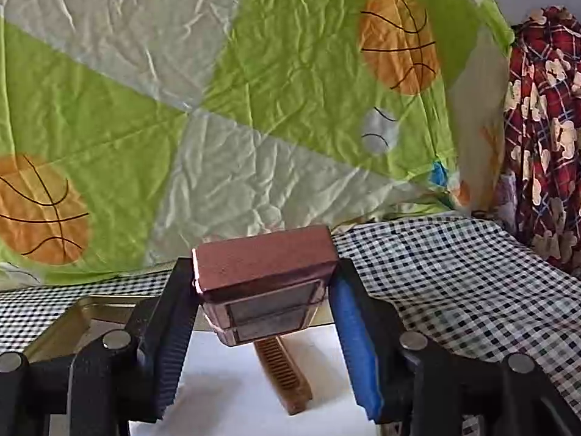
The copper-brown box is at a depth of 10.4 centimeters.
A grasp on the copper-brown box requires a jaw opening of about 3.9 centimeters.
